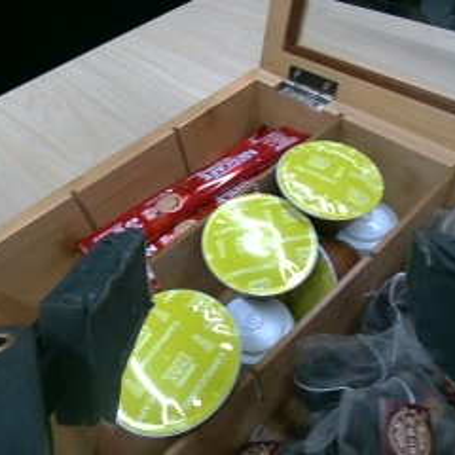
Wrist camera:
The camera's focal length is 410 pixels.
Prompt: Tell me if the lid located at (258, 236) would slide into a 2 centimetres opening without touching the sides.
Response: no

